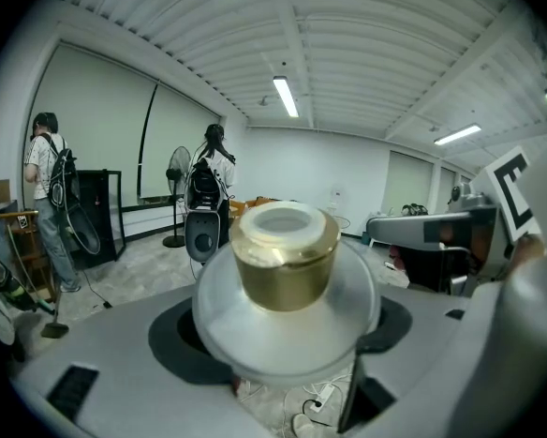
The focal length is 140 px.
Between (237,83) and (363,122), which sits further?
(363,122)

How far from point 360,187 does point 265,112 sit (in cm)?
311.6

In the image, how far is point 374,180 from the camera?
119.45 inches

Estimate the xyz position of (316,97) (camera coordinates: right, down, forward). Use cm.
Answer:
(78.8, -230.9, 207.4)

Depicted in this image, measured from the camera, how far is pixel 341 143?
3.119 meters

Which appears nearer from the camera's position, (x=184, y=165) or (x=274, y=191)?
(x=184, y=165)

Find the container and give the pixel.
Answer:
(259, 333)

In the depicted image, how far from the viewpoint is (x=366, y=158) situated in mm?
2993

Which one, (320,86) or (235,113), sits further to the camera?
(235,113)

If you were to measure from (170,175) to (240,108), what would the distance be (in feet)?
8.733

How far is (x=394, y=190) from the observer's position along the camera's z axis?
2.911m

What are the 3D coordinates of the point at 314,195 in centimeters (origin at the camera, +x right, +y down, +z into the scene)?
(107.8, -61.8, 360.6)

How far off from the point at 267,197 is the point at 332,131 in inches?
98.32

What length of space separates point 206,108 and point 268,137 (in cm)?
182.2

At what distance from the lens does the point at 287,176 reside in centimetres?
374.1

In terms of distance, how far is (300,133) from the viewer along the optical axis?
3.403 m

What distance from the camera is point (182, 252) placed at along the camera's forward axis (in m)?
1.780

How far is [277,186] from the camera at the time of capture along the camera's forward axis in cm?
387.0
